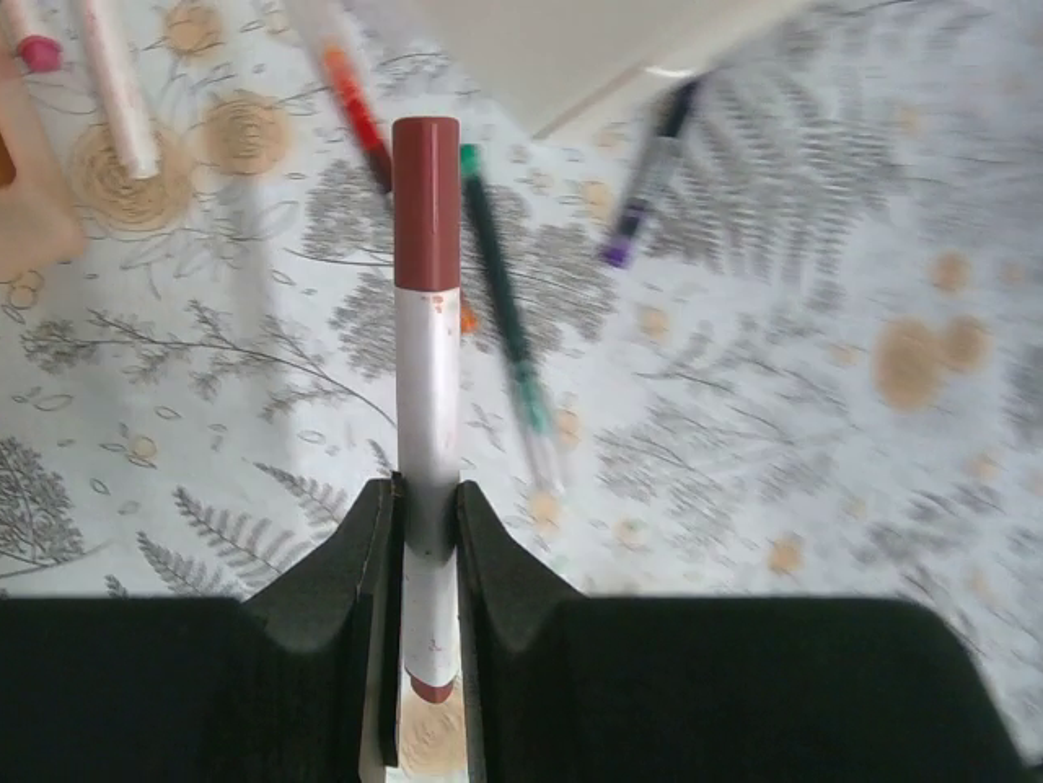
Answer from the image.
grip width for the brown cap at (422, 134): 1.2 cm
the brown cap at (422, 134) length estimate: 3.0 cm
